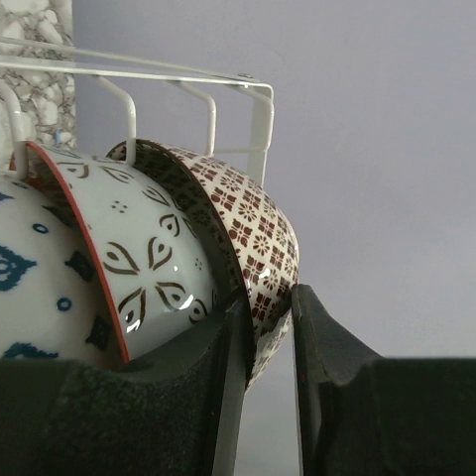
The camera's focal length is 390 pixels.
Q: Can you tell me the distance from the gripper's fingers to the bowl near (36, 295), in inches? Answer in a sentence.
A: Right now, the bowl near (36, 295) is 3.2 in from the gripper tips.
